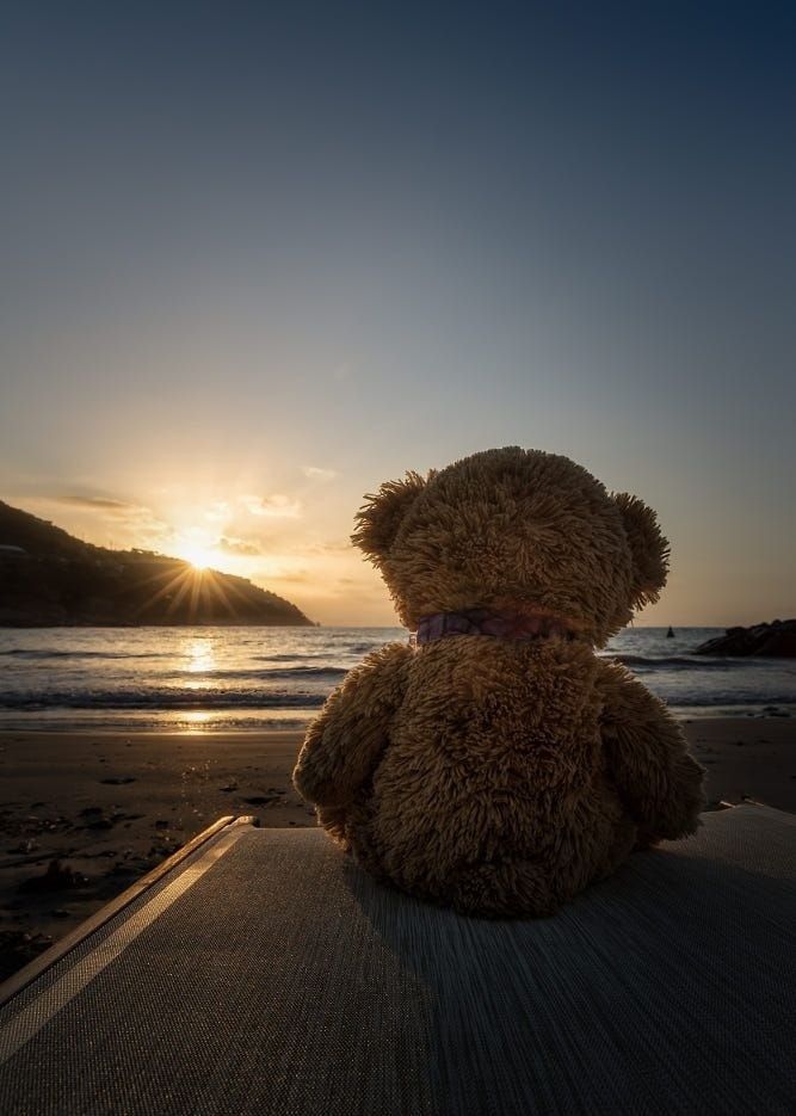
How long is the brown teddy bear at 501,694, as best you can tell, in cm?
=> It comes to about 34.0 cm.
